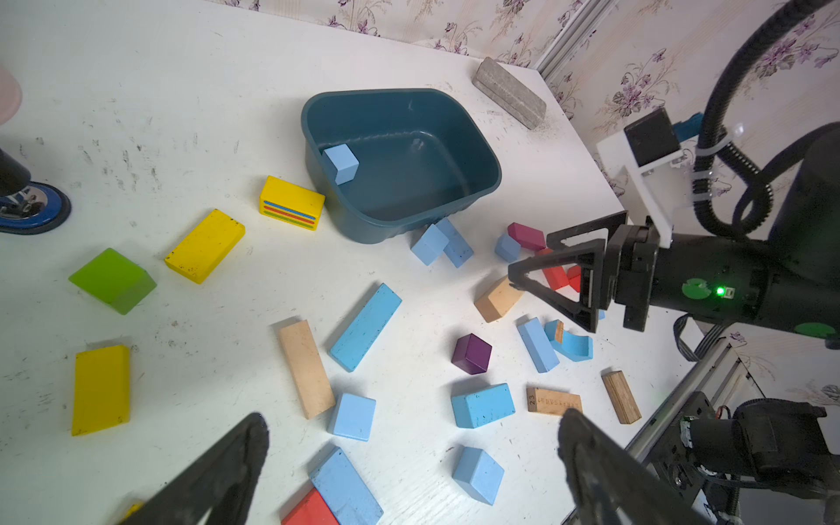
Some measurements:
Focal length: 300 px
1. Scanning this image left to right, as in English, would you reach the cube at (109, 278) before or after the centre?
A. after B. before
B
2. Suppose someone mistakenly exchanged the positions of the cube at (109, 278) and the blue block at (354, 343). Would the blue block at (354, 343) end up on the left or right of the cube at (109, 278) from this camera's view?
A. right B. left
B
